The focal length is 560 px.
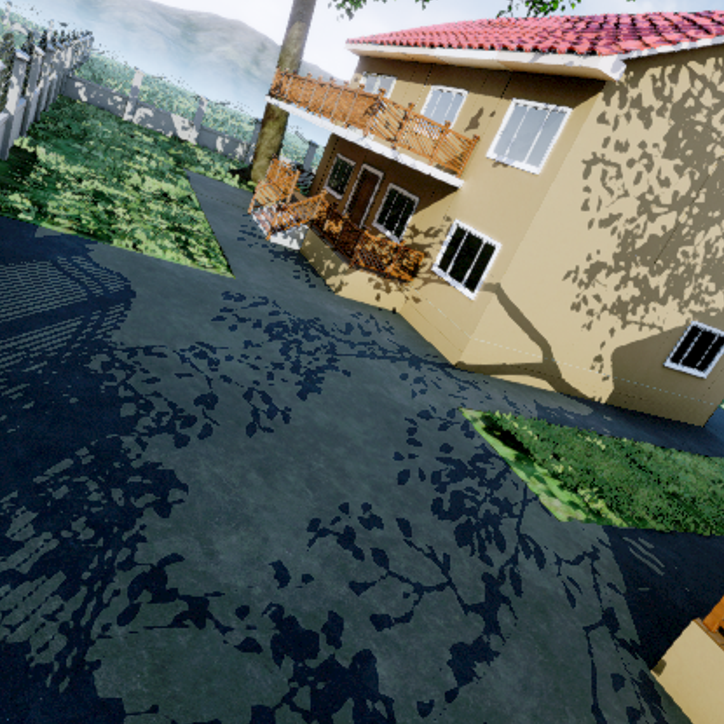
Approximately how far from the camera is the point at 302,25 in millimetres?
21985

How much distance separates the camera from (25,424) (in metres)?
5.45

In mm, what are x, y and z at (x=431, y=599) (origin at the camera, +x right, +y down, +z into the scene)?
(681, 2367, 5811)

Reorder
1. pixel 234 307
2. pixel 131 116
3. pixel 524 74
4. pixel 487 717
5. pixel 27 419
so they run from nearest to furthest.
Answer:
pixel 487 717 < pixel 27 419 < pixel 234 307 < pixel 524 74 < pixel 131 116

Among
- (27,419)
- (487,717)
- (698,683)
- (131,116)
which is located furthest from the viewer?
(131,116)

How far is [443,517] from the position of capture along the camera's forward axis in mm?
7233

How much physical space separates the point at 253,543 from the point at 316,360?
491 centimetres

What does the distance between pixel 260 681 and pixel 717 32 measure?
521 inches

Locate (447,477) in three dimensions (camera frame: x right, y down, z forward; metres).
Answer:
(1.20, 1.63, 8.20)

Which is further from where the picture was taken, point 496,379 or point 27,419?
point 496,379

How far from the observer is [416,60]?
55.6 feet

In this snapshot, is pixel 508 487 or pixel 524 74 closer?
pixel 508 487

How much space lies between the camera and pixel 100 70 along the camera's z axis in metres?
41.4

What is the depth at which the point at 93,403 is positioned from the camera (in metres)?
6.20

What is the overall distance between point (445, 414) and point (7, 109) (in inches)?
462

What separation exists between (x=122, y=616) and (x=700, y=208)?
14397 millimetres

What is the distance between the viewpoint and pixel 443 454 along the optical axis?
880 centimetres

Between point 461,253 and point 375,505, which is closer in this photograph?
point 375,505

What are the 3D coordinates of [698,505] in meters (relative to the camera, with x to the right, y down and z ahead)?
(6.55, 2.76, 11.50)

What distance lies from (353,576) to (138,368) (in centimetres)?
385

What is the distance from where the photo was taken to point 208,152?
2690 cm

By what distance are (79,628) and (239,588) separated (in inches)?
51.8

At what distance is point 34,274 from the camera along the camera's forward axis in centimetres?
831
